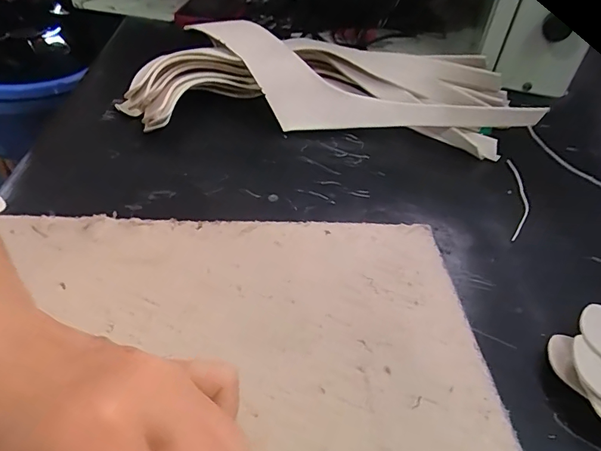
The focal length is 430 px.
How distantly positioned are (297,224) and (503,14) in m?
0.463

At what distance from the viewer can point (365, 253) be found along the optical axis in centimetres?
27.3

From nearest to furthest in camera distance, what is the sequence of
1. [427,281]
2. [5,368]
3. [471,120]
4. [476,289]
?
[5,368]
[427,281]
[476,289]
[471,120]

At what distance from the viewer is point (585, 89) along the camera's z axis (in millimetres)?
486

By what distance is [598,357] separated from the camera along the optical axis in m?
0.242

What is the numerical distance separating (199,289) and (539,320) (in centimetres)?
21.5

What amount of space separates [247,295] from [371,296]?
0.070 metres

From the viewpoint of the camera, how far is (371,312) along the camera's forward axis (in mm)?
240

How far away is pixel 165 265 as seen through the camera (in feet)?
0.816

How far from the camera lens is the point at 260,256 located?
262mm

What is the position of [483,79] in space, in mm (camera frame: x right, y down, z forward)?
(193, -154, 455)

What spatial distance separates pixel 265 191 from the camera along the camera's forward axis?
34.4 cm

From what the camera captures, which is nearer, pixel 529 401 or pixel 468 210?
pixel 529 401

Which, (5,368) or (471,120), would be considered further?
(471,120)

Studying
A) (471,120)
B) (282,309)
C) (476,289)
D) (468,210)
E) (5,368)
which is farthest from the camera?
(471,120)

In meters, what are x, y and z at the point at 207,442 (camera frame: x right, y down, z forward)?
(-0.031, 0.073, 0.145)

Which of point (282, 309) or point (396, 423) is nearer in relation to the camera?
point (396, 423)

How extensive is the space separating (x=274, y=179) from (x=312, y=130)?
74 millimetres

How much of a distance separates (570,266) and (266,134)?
277 millimetres

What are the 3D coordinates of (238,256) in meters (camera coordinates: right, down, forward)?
(-0.037, 0.018, 0.259)

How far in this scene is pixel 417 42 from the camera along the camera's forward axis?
582 millimetres

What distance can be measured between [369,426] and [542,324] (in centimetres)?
15.2

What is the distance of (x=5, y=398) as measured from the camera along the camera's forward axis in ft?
0.402
